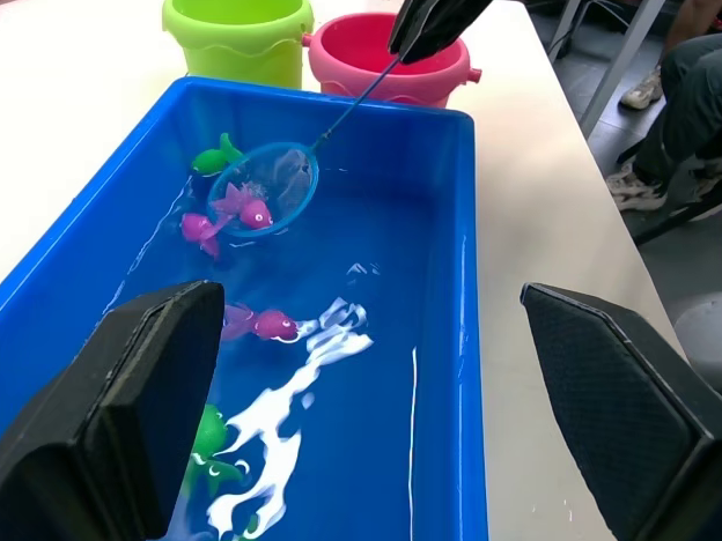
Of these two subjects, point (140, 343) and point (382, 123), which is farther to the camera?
point (382, 123)

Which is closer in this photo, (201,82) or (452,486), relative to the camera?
(452,486)

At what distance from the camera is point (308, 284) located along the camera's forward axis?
0.249 metres

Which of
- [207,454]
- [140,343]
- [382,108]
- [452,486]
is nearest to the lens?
[140,343]

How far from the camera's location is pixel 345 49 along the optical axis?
32.8 centimetres

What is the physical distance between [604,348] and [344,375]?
0.519ft

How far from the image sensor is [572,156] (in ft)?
1.281

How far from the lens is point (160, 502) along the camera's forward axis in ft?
0.206

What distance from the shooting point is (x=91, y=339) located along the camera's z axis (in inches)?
2.50

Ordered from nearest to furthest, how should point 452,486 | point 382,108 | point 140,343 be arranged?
point 140,343, point 452,486, point 382,108

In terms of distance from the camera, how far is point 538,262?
0.299m

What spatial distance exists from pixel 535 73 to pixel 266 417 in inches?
18.23

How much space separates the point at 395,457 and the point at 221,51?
275mm

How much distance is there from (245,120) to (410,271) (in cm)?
13.5

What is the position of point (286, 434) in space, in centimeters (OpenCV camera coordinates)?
(-3.2, 7.1, 19.5)

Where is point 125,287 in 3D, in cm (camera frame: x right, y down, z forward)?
(-12.3, 0.9, 23.6)

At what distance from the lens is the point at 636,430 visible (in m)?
0.062

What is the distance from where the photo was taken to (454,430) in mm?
142

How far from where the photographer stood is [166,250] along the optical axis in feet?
0.849

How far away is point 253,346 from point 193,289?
0.146 m

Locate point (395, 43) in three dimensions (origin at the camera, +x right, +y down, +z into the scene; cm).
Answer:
(1.8, -12.1, 24.1)

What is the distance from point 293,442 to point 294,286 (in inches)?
3.34

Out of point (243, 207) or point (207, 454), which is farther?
point (243, 207)
